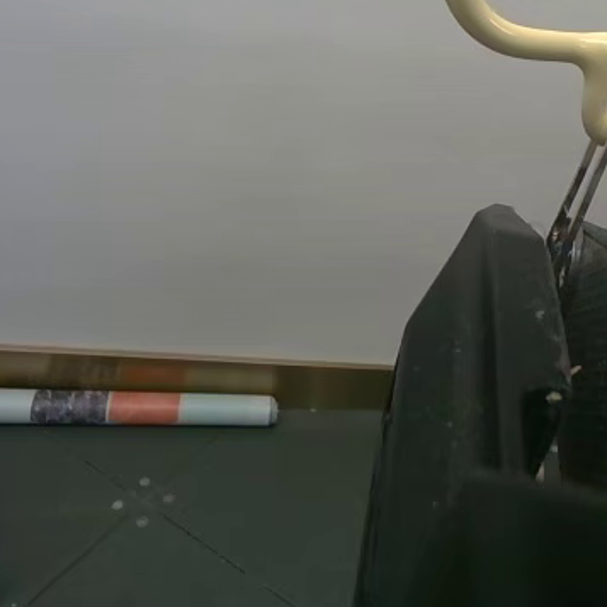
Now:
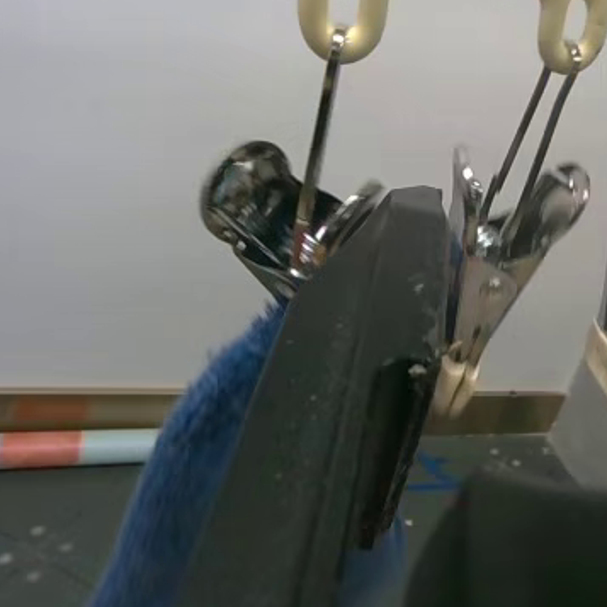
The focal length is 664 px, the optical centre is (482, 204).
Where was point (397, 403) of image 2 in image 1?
on the gripper
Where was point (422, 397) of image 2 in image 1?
on the gripper
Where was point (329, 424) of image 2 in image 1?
on the gripper
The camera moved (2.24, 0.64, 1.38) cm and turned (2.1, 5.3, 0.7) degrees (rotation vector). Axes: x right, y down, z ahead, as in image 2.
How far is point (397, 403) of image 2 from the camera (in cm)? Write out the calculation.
In image 1: it moves with the camera, so can't triangulate
Depth ~ 6.3 cm
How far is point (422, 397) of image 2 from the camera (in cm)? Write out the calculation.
In image 1: it moves with the camera, so can't triangulate
Depth ~ 6.5 cm
